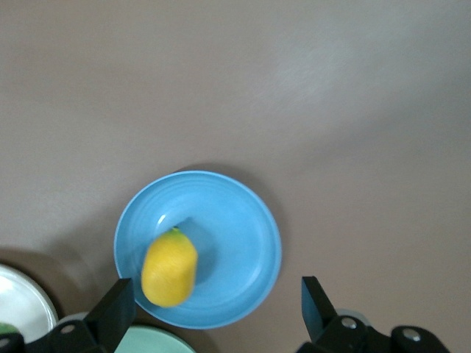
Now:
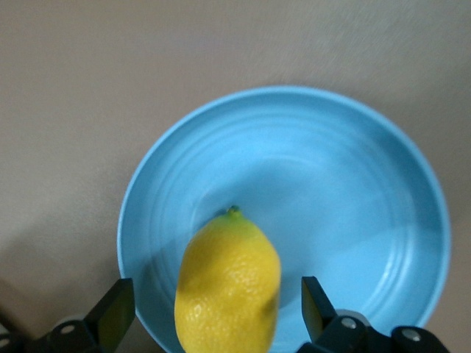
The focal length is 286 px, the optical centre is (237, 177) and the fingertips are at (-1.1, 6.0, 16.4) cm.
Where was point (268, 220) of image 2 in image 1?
[193, 235]
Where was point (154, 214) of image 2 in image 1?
[134, 229]
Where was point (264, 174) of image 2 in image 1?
[193, 211]
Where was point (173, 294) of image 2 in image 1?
[141, 269]
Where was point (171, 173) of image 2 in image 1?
[145, 206]
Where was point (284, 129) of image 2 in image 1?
[204, 189]
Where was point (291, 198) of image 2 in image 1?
[206, 226]
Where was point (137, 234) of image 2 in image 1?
[125, 238]
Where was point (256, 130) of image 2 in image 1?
[190, 188]
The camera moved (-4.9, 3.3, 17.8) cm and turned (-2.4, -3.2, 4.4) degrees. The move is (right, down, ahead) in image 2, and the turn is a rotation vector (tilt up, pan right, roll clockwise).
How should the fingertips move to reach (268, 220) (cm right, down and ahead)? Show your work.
Match in image 1: (193, 235)
Lens distortion: small
With the camera's turn undone = (193, 235) rotated by (2.4, 3.2, -4.4) degrees = (214, 225)
Disparity in x = 214 - 268 = -54 px
Pixels from centre = 214 - 237 = -23 px
Depth = (focal length * move right - pixels from centre * move ahead) / disparity = (286 * (-4.9) - (-23) * 17.8) / (-54) = (-1401.4 - (-409.4)) / (-54) = -992 / (-54) = 18.4 cm
Right of the camera = (x - centre x) * depth / focal length = (268 - 237) * 18.4 / 286 = 2.0 cm
Down from the camera = (y - centre y) * depth / focal length = (220 - 177) * 18.4 / 286 = 2.8 cm
Offset = (right, down, depth) - fingertips = (2.0, 2.8, 18.4) - (-1.1, 6.0, 16.4) = (3.1, -3.2, 2.0) cm
Would closing now pinch that exact spot? no
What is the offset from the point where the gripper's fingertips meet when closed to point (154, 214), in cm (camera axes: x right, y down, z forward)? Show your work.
Match in image 1: (134, 229)
Lens distortion: small
With the camera's turn undone = (134, 229) rotated by (2.4, 3.2, -4.4) degrees = (156, 223)
Disparity in y = 223 - 214 = 9 px, too small to triangulate
Depth ~ 18.9 cm
Right of the camera = (x - centre x) * depth / focal length = (154 - 237) * 18.9 / 286 = -5.5 cm
Down from the camera = (y - centre y) * depth / focal length = (214 - 177) * 18.9 / 286 = 2.4 cm
Offset = (right, down, depth) - fingertips = (-5.5, 2.4, 18.9) - (-1.1, 6.0, 16.4) = (-4.4, -3.6, 2.5) cm
Would closing now pinch that exact spot? no
